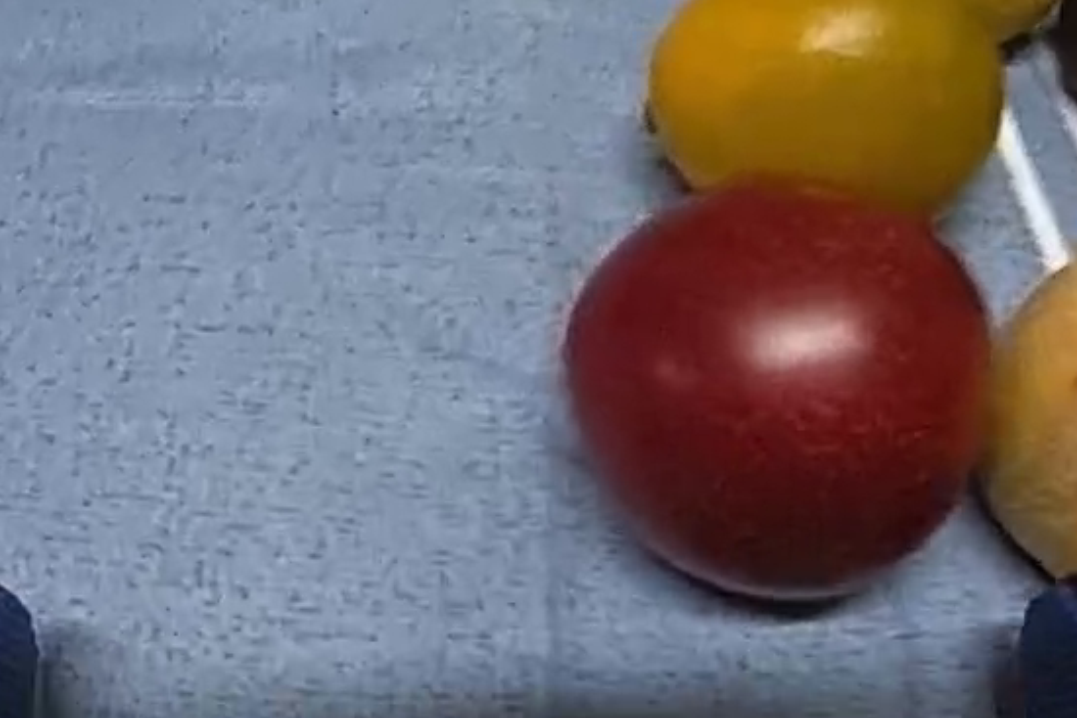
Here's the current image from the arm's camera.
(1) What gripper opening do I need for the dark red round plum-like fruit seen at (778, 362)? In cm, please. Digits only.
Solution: 4.0
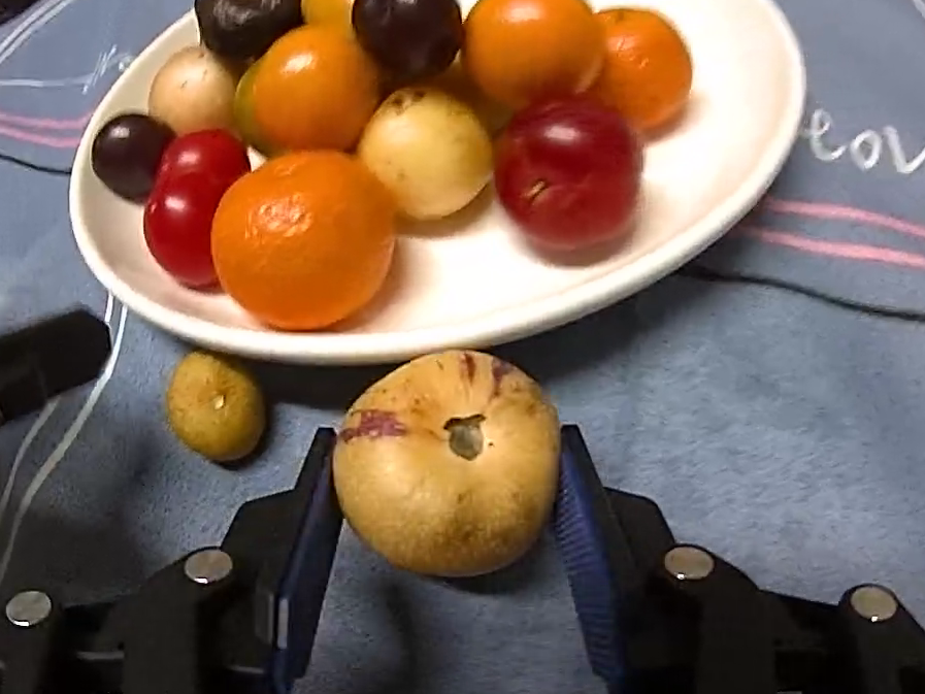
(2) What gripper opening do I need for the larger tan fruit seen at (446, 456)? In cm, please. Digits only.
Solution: 3.8
